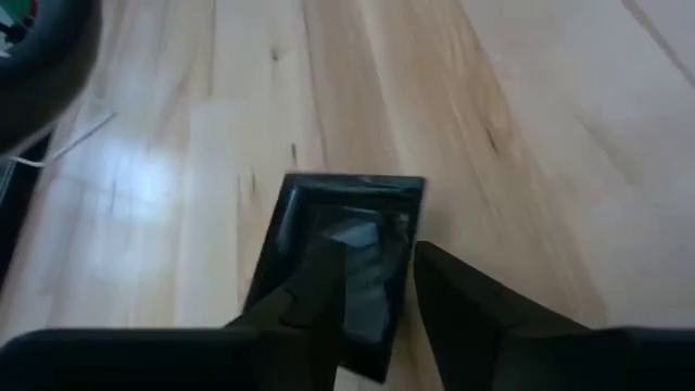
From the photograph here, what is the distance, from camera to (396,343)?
0.380 ft

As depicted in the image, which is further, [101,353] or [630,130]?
[630,130]

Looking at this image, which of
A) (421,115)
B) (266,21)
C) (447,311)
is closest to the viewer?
(447,311)

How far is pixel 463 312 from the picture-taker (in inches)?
2.82

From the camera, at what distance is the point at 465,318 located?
0.07m

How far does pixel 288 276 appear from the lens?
129mm

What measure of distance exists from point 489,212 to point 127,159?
0.26 metres

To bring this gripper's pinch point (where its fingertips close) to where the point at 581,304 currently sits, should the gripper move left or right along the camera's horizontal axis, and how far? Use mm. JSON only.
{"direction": "right", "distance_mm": 53}

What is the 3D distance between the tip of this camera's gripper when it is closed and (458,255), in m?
0.03

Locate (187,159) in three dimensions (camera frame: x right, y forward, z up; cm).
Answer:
(-10.2, 22.1, 2.5)

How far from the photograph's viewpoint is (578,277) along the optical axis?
0.10 meters

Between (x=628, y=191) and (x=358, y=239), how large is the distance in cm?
8.0

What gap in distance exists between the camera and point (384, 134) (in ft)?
0.49

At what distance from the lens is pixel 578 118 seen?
11.2cm

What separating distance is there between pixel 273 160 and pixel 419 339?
4.38 inches

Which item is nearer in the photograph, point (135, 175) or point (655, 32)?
point (655, 32)

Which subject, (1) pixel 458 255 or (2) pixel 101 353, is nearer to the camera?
(2) pixel 101 353

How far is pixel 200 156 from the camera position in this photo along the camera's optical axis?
8.42 inches

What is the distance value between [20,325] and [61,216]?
0.278ft

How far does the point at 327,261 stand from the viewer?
0.09 meters

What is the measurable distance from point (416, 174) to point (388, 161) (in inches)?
0.56

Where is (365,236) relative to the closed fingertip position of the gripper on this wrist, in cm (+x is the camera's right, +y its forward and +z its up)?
(-0.5, 1.0, 0.6)

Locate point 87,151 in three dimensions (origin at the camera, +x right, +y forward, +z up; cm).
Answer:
(-23.3, 30.9, 4.2)

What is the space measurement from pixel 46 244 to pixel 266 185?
0.782 feet

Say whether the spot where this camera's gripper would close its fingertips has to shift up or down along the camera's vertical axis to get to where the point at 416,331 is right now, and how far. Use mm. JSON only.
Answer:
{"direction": "down", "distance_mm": 24}

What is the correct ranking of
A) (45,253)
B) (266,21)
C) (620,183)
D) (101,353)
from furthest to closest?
(45,253) → (266,21) → (620,183) → (101,353)

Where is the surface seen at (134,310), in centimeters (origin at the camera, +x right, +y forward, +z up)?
(-12.1, 19.5, -6.2)
